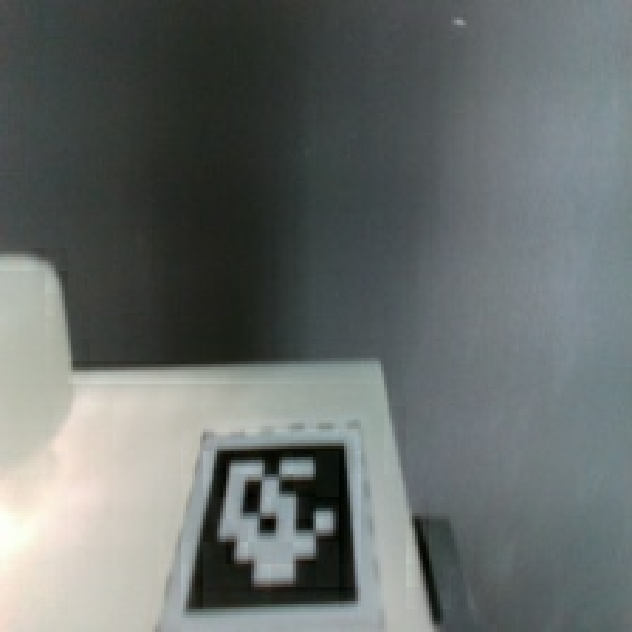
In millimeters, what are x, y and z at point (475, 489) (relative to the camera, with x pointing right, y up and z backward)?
(49, -32, -142)

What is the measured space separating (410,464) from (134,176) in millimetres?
93

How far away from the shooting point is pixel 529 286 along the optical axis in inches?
5.09

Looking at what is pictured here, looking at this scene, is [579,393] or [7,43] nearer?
[7,43]

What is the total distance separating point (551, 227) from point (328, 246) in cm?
6.3

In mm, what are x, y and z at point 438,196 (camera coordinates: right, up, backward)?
(33, 18, -123)

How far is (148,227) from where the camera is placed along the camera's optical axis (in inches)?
4.75

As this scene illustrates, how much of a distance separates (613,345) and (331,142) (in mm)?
92

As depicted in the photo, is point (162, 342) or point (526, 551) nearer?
point (162, 342)

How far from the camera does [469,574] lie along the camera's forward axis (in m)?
0.15

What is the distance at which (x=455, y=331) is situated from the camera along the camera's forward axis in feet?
0.43

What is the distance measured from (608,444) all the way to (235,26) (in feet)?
0.43

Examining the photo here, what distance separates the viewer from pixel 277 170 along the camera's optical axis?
0.12m

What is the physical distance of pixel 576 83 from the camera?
11.9 centimetres

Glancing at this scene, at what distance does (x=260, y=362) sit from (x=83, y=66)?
63 mm

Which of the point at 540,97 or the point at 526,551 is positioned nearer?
the point at 540,97

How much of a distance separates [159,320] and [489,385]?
98 millimetres

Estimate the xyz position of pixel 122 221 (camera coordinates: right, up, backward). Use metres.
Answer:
(-0.053, 0.014, -0.120)

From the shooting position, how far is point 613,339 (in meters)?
0.13

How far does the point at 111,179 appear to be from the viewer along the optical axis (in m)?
0.12

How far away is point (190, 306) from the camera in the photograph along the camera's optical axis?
126 millimetres
